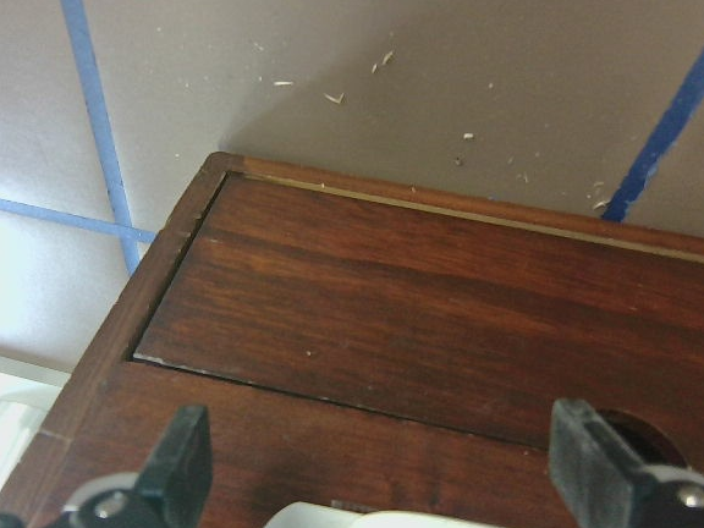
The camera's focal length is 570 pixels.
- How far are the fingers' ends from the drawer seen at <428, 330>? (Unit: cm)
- roughly 4.9 centimetres
